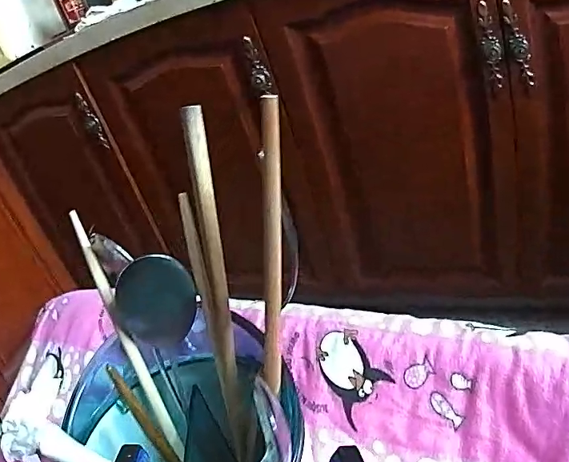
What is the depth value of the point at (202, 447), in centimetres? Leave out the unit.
23.0
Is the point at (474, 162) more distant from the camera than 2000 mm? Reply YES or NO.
NO
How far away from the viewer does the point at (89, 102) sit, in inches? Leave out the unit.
38.9
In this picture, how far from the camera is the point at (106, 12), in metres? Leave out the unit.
0.973
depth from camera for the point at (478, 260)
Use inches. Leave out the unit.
37.1
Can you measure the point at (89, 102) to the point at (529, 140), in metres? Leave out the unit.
0.863
